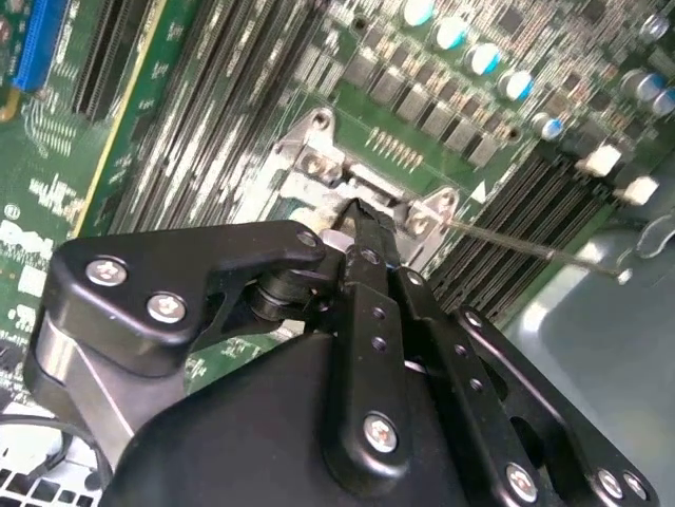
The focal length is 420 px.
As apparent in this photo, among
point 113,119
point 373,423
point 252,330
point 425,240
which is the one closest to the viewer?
point 373,423

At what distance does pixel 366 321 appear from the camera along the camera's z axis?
0.299 ft

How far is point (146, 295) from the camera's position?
0.235 ft

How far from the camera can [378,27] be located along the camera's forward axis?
0.435ft

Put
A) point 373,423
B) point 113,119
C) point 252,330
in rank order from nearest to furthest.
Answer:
point 373,423
point 252,330
point 113,119

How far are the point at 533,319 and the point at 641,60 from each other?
0.348 ft

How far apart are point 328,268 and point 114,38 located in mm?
96

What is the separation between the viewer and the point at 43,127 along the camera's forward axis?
5.61 inches

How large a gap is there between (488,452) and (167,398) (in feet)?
0.179

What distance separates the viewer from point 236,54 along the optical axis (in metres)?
0.133

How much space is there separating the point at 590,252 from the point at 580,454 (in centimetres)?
11.2

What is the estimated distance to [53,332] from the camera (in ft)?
0.231

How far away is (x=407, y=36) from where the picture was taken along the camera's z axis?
0.134 m

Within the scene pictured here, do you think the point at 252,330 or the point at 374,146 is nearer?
the point at 252,330

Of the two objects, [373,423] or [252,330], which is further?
[252,330]

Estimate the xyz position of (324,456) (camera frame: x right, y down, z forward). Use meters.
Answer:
(-0.002, 0.032, 0.064)

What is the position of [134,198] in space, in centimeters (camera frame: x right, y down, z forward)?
(-7.4, -1.9, 15.3)

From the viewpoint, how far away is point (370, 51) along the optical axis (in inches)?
5.31

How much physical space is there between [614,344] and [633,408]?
0.077 feet

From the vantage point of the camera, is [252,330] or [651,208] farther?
[651,208]

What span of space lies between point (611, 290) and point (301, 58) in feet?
0.470

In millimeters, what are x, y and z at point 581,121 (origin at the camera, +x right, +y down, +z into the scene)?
(88, -46, 148)

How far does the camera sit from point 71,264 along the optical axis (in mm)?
69
